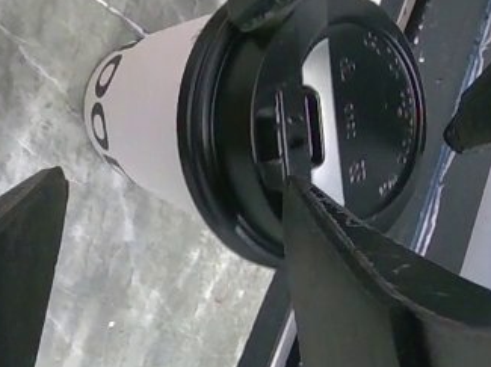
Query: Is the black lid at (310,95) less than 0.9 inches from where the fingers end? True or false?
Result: False.
